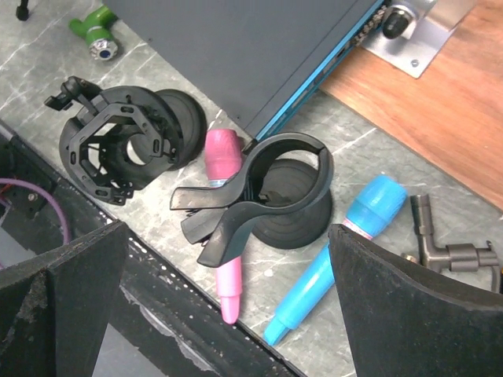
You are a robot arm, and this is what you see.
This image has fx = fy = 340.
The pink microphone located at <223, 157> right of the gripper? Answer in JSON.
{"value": false}
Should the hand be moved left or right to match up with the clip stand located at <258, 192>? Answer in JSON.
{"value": "right"}
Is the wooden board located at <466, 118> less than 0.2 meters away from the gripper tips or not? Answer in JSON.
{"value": false}
